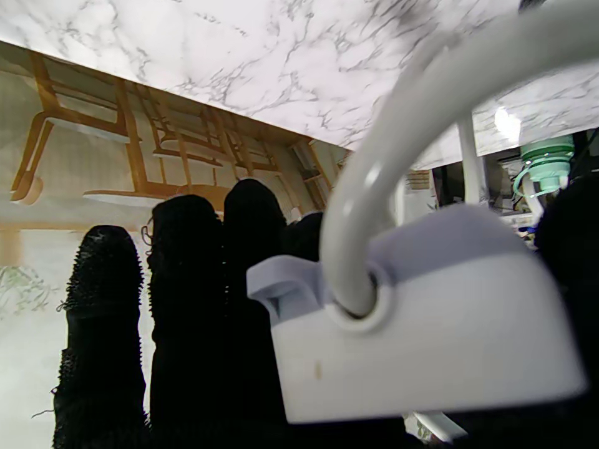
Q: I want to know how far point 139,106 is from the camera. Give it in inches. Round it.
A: approximately 25 in
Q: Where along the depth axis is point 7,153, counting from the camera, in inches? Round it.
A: approximately 18 in
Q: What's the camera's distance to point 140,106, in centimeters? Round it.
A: approximately 64 cm
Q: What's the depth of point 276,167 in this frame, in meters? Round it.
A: approximately 0.88 m
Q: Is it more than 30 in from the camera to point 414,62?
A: no
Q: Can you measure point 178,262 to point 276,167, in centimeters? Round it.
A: approximately 80 cm
